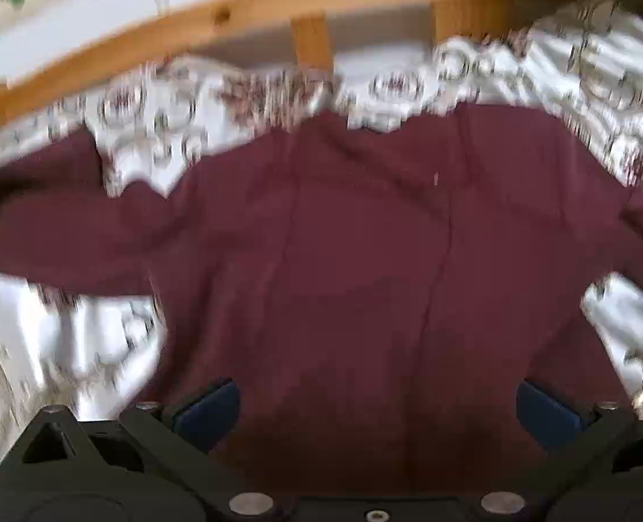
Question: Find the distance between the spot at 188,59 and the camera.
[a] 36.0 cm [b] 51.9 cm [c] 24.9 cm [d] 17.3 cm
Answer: [b] 51.9 cm

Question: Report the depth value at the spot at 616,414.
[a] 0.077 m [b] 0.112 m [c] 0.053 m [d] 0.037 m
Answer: [a] 0.077 m

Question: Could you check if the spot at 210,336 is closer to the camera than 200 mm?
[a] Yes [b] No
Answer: [b] No

